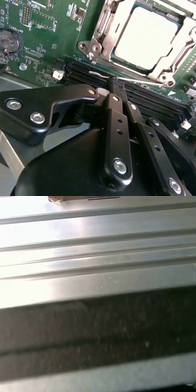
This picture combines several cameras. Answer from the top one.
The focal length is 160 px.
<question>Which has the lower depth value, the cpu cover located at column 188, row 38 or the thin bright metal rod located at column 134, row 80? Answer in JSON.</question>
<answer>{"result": "cpu cover"}</answer>
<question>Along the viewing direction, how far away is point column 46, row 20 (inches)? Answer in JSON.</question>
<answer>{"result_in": 5.6}</answer>
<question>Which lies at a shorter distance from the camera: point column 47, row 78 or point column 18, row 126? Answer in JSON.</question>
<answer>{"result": "point column 18, row 126"}</answer>
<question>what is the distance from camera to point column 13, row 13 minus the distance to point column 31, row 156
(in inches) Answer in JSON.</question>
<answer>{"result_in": 3.0}</answer>
